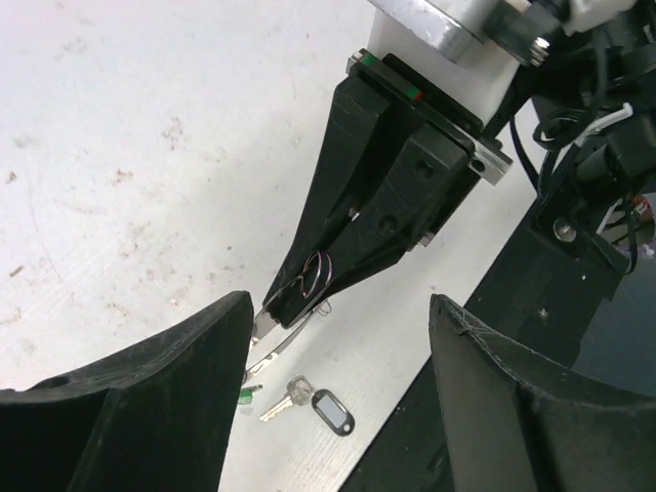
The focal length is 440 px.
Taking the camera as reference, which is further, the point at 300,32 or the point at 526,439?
the point at 300,32

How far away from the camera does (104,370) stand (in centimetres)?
8.4

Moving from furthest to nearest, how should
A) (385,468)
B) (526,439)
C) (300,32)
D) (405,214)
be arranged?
(300,32) > (385,468) > (405,214) > (526,439)

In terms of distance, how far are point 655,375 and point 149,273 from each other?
55.3 centimetres

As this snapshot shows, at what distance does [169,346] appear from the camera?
96 mm

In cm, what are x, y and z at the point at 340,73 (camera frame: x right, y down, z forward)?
(1.6, -20.5, 52.8)

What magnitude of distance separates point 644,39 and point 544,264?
1.026 ft

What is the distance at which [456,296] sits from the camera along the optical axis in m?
0.47

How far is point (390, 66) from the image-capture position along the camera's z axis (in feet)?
0.56

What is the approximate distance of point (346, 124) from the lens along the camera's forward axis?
0.18m

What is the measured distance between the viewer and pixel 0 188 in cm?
42.8

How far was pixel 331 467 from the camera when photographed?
1.303ft

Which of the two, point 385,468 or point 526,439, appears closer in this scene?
point 526,439

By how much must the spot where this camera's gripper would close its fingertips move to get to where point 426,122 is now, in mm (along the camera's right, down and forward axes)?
(34, -66, 19)

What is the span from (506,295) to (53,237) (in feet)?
1.49

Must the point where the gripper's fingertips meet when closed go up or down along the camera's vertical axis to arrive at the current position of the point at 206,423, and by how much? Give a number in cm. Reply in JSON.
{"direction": "down", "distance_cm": 2.4}

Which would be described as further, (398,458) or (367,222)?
(398,458)

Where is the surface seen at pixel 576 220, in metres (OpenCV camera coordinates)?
(0.292, -0.030, 0.502)

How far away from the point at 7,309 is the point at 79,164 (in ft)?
0.48

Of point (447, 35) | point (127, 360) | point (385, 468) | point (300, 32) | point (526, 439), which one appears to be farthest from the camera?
point (300, 32)

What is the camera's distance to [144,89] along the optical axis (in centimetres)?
48.2

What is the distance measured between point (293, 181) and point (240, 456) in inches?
10.64

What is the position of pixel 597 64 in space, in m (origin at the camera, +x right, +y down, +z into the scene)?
(0.133, -0.090, 0.211)

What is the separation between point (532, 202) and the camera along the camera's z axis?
0.52 m

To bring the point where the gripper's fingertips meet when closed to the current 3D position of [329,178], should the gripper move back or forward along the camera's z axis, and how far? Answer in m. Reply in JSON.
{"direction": "forward", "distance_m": 0.047}

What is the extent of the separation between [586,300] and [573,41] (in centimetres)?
37.7

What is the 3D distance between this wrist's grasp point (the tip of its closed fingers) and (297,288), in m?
0.07
